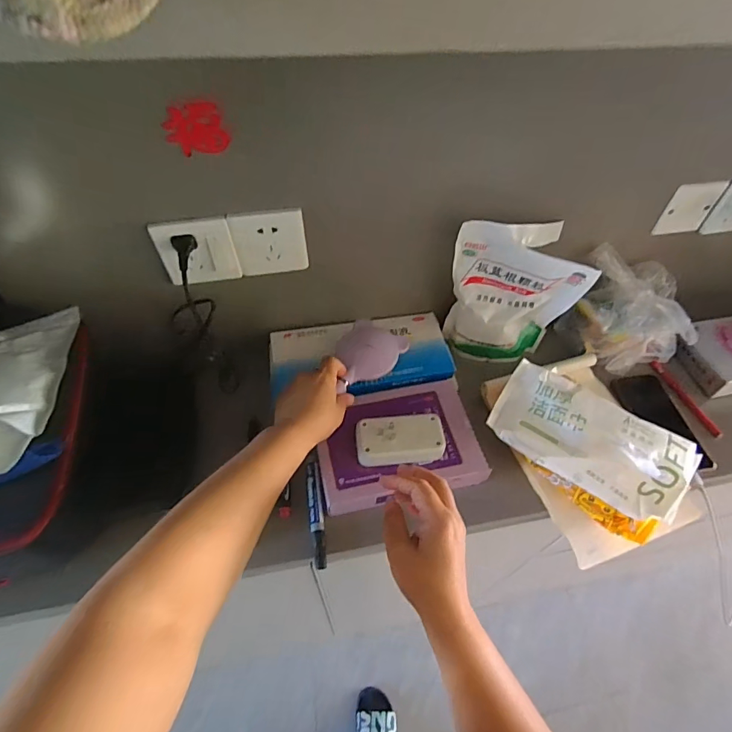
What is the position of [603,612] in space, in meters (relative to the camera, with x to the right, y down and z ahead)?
(0.782, 0.809, 1.380)

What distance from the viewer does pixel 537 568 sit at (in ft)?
4.809

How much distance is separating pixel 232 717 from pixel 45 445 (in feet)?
4.045

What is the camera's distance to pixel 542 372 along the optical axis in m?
0.572

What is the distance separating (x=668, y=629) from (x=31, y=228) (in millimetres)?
1852

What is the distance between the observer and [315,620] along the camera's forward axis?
4.514ft

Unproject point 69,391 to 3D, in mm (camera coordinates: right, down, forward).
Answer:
(-310, 27, 472)

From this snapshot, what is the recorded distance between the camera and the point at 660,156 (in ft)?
2.478

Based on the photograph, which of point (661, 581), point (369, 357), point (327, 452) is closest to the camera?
point (327, 452)

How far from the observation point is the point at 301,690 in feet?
4.234

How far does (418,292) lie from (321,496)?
1.381 ft

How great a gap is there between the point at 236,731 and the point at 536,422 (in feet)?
4.303

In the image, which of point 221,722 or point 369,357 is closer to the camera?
point 369,357

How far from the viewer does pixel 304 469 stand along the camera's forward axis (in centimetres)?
59.3

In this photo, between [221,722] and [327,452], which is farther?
[221,722]

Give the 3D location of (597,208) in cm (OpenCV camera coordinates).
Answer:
(44.0, -29.6, 82.4)

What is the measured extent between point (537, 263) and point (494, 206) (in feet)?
0.895

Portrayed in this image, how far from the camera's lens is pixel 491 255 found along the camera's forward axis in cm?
60.4

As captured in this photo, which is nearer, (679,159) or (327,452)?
(327,452)

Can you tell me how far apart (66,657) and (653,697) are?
1666mm

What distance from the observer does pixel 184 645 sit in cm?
30.5

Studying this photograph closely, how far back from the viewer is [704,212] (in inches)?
27.14

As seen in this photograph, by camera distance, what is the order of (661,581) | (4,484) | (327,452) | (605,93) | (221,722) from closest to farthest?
(4,484) → (327,452) → (605,93) → (221,722) → (661,581)
